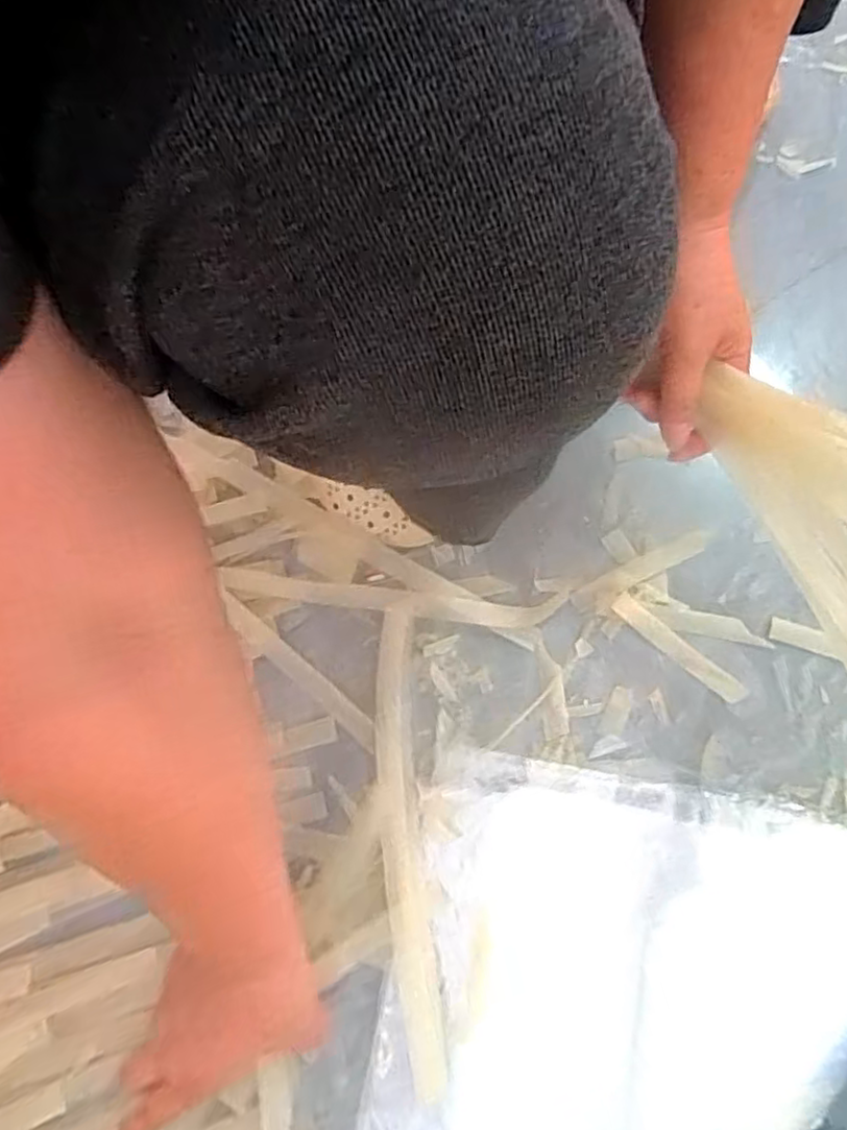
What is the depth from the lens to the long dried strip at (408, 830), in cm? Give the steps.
Edge pixels: (386, 611), (424, 1101)
Real size across the view ≈ 32.7 cm
Apparent size = √((424 - 386)² + (1101 - 611)²) = 491 px
Focal length ≈ 680 px
Distance = focal length × real size / apparent size = 680 × 32.7 / 491 = 45.3 cm
